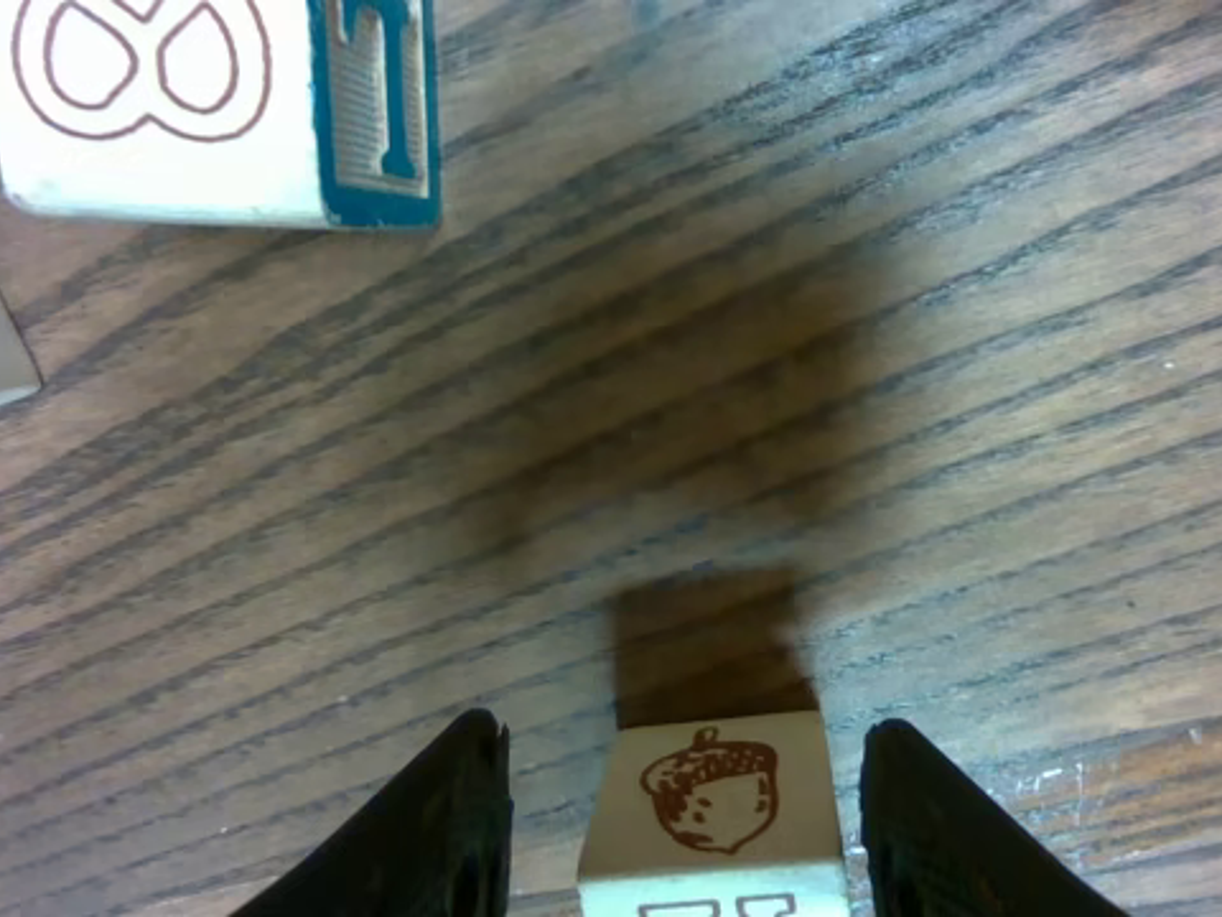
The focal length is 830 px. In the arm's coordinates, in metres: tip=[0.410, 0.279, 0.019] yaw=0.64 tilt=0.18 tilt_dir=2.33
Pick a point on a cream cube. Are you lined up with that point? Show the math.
Cream cube: pixel (716, 841)
Where the gripper would land: (708, 658)
Offset right in the picture ≈ 0.002 m
Offset up in the picture ≈ -0.008 m
Picture right, in the arm's axes = (cos(yaw), sin(yaw)) = (cos(0.64), sin(0.64)) = (0.802, 0.597)
Picture up, in the arm's axes = (-sin(yaw), cos(yaw)) = (-0.597, 0.802)
Move = offset right × picture right + offset up × picture up = 0.002 × (0.802, 0.597) + (-0.008) × (-0.597, 0.802) = (0.006, -0.005) m
New position = tip + move = (0.410, 0.279) + (0.006, -0.005) = (0.416, 0.274) m
Length of the move = √(0.006² + (-0.005)²) = 0.008 m
Lined up (within 0.02 m)? 0.008 < 0.02, so yes
